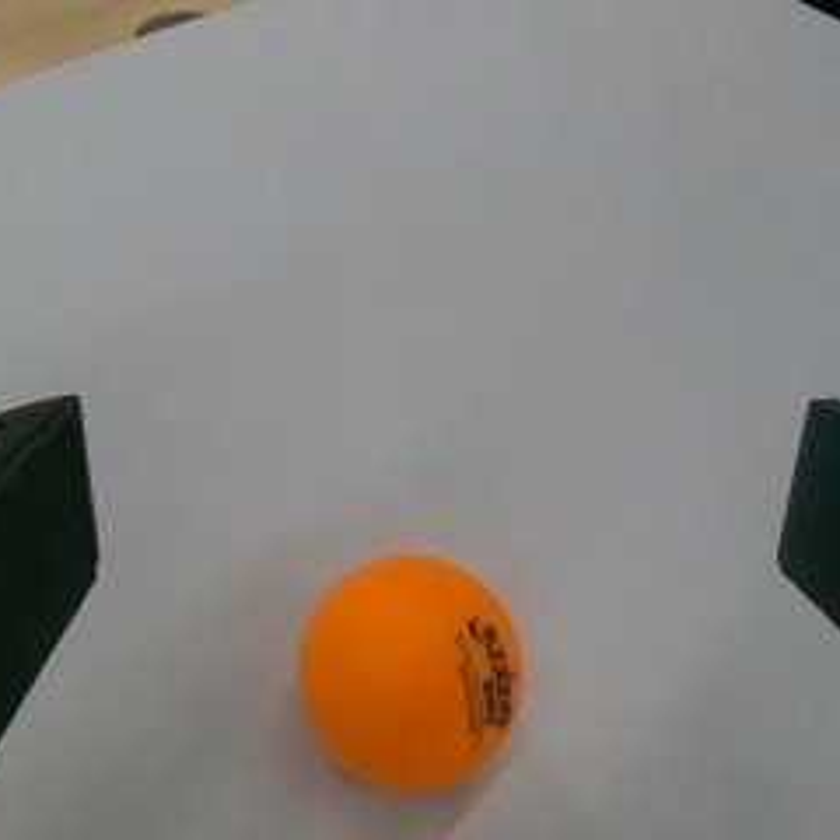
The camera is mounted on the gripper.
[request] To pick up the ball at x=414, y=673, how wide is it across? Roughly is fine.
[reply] 4 cm
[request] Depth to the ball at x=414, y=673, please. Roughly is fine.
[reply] 12 cm
